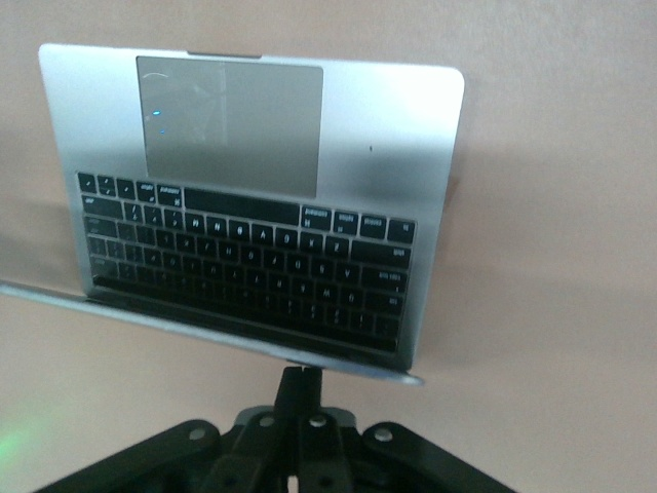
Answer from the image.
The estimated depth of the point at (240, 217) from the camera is 11.6 in.
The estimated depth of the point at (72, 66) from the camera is 11.4 in.
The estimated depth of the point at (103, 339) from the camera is 15.4 in.
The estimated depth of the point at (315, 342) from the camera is 12.3 in.
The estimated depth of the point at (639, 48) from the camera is 8.1 in.
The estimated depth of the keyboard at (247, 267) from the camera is 12.1 in.
